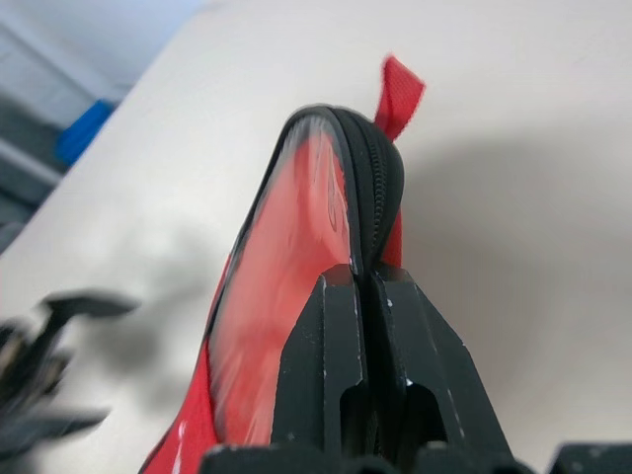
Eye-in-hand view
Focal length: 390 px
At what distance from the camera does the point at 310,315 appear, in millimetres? It's roughly 73 millimetres from the lens.
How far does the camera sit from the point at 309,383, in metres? Its depth is about 0.061 metres.
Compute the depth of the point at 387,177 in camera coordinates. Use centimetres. Roughly 9.9 centimetres.
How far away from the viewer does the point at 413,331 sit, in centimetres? It's about 6.8 centimetres away.
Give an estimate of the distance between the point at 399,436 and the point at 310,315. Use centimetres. About 2.5 centimetres, straight-line.
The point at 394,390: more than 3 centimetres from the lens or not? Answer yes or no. yes
